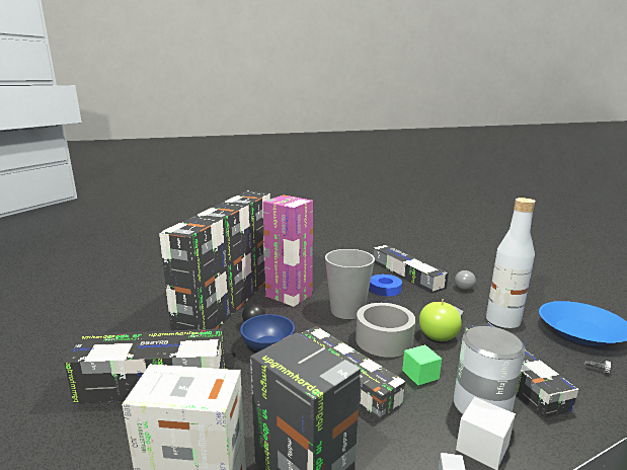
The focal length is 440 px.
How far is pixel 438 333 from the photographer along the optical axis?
73.4cm

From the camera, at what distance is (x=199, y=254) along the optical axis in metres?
0.700

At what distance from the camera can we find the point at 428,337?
772 mm

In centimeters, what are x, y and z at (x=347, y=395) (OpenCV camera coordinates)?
(3.4, 16.2, 43.8)

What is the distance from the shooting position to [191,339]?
62.9cm

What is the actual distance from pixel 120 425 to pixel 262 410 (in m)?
0.227

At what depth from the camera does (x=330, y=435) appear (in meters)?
0.432

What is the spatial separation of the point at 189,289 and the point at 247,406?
0.213 meters

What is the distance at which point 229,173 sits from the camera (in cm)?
211.7

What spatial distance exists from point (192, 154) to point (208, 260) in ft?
6.851

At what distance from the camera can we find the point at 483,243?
4.023 feet

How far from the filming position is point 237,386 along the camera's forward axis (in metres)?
0.433

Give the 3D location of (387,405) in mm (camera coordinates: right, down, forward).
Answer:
(98, 228, 583)

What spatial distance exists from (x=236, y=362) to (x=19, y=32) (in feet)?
4.486

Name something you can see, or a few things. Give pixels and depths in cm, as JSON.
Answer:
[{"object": "block", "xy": [485, 433], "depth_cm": 50.6}, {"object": "box", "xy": [288, 248], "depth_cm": 83.6}]
